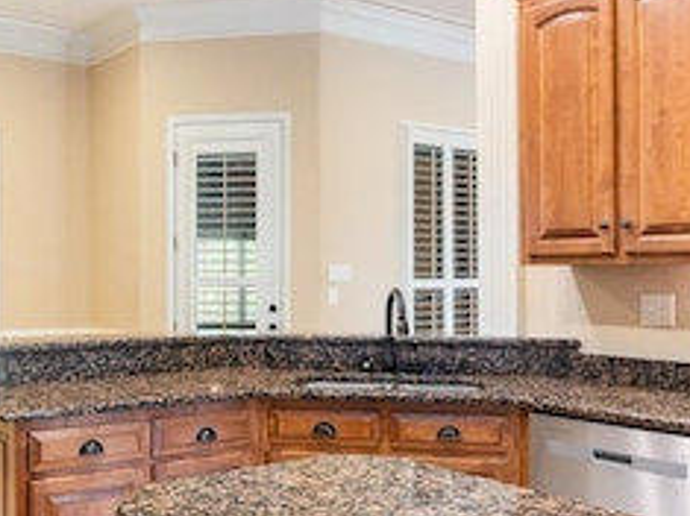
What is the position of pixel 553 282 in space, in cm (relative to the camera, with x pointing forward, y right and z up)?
(359, 81, -10)

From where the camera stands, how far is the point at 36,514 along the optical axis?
252cm

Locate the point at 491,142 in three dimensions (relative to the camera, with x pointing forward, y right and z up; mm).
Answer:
(3688, 585, 478)

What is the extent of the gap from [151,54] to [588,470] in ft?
15.0

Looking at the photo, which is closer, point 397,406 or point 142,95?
point 397,406

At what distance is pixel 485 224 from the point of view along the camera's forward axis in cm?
373

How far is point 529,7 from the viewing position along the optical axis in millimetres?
3312

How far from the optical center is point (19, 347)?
3.07m

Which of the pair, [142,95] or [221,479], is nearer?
[221,479]

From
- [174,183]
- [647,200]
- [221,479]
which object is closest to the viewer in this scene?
[221,479]

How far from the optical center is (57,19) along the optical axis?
20.7 ft

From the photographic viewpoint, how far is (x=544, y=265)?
336 centimetres

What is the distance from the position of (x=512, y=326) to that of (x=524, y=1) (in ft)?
4.19

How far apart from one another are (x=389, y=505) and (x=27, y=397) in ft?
5.47

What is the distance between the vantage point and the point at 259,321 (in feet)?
20.1

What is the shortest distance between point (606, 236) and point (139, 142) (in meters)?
3.96

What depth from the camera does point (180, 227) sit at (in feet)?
20.2

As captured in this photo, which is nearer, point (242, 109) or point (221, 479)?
point (221, 479)

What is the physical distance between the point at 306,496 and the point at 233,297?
4.69m

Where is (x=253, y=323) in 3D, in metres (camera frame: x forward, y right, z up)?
(6.13, -0.67, -0.48)

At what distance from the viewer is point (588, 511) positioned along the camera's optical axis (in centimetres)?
154

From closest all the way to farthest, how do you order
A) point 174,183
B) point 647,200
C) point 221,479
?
point 221,479, point 647,200, point 174,183

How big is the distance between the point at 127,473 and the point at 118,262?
12.7 ft
